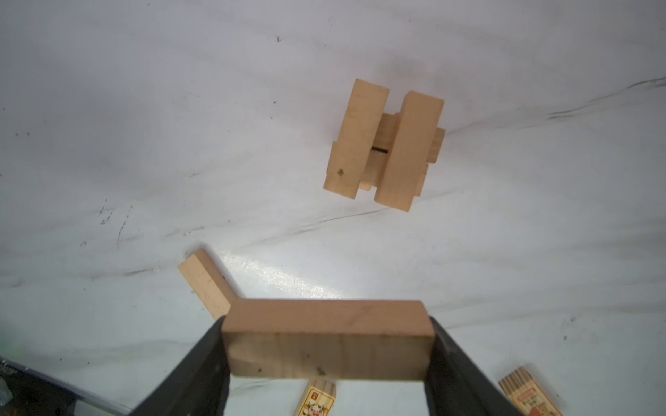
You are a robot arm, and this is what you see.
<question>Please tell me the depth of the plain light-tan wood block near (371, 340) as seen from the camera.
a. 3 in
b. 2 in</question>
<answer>a. 3 in</answer>
